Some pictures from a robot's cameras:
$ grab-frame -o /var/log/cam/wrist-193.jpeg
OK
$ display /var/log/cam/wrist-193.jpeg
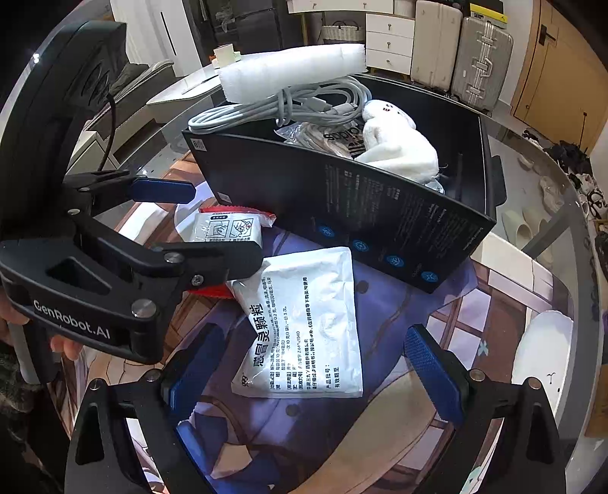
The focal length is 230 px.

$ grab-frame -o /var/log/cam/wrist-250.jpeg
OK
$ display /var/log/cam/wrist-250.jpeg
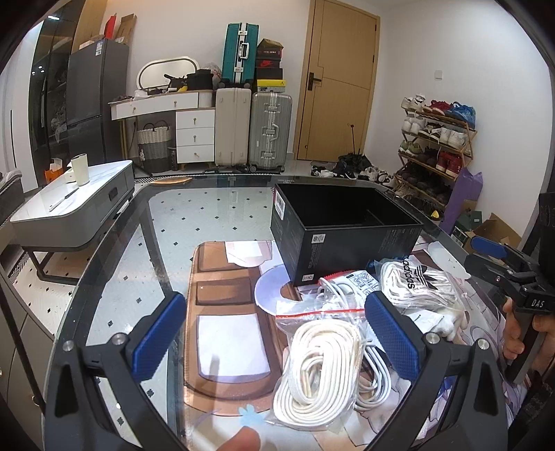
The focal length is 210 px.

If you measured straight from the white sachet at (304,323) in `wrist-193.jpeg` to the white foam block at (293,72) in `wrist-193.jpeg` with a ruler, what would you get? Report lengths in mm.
133
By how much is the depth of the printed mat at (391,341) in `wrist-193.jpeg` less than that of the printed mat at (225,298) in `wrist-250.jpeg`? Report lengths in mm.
82
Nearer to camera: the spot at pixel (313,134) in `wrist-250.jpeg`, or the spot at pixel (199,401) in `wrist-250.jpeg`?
spot at pixel (199,401) in `wrist-250.jpeg`
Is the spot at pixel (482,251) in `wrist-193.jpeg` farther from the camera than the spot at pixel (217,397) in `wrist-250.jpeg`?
Yes.
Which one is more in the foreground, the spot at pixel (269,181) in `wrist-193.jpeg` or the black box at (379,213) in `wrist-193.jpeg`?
black box at (379,213) in `wrist-193.jpeg`
